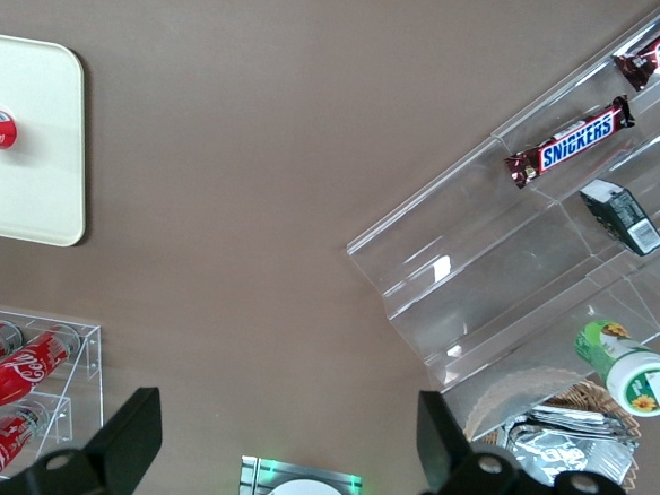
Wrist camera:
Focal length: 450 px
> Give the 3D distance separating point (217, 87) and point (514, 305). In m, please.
I'd say 0.480 m.
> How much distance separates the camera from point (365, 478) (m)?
It's roughly 0.732 m from the lens.
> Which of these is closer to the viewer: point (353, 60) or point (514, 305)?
Point (353, 60) is nearer.
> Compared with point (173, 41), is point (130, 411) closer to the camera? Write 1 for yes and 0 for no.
1
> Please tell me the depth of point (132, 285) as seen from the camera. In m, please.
Looks like 0.644 m.
